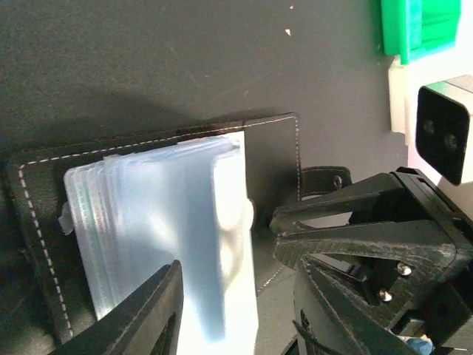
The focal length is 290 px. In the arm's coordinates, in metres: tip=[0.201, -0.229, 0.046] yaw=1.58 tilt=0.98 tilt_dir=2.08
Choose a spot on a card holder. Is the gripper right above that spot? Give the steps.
Card holder: at (35, 173)
Where the gripper would land: (192, 266)
Gap right in the image ≈ -0.046 m
Gap up in the image ≈ 0.034 m
Image right, in the arm's axes = (cos(yaw), sin(yaw)) = (cos(1.58), sin(1.58)) = (-0.009, 1.000)
Image up, in the arm's axes = (-sin(yaw), cos(yaw)) = (-1.000, -0.009)
Move = gap right × image right + gap up × image up = -0.046 × (-0.009, 1.000) + 0.034 × (-1.000, -0.009) = (-0.034, -0.046) m
Target = tip + move = (0.201, -0.229) + (-0.034, -0.046) = (0.167, -0.275) m
Distance to move = √((-0.034)² + (-0.046)²) = 0.057 m
Lined up (within 0.02 m)? 0.057 ≥ 0.02, so no
